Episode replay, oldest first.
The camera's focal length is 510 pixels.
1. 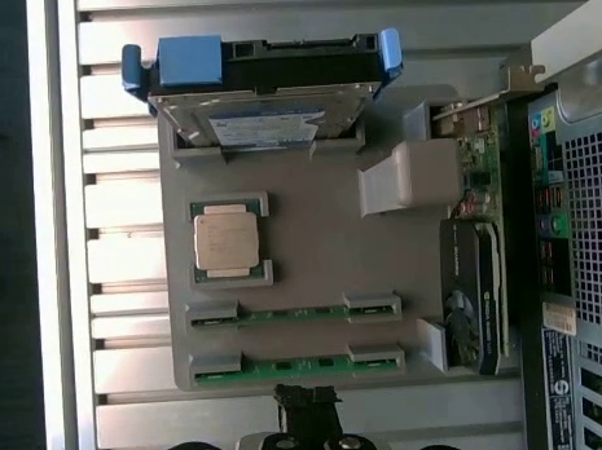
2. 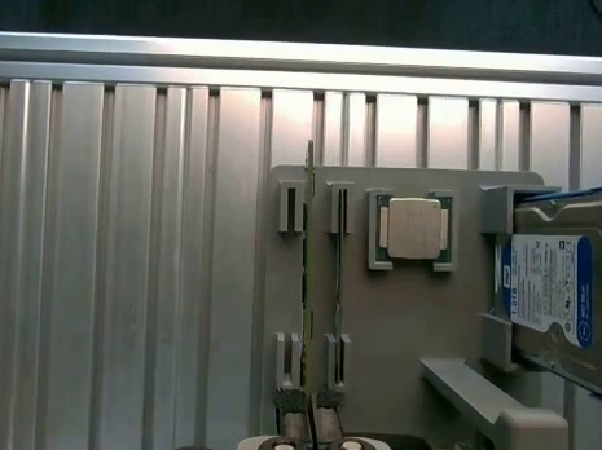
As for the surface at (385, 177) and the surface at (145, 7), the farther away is the surface at (145, 7).
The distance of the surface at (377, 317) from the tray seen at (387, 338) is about 1.7 centimetres.
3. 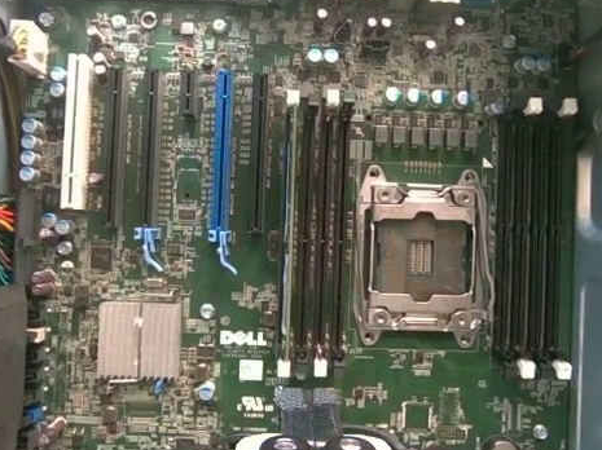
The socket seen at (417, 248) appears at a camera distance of 29.9 centimetres.
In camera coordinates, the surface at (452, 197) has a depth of 29.9 centimetres.
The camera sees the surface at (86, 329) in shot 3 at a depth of 28.8 centimetres.
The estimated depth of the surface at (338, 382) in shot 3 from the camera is 29.7 centimetres.
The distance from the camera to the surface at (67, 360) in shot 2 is 37.3 centimetres.
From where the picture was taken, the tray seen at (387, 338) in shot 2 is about 37.9 centimetres away.
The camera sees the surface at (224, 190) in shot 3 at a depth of 29.0 centimetres.
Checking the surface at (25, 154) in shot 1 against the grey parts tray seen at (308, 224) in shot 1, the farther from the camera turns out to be the surface at (25, 154) in shot 1.
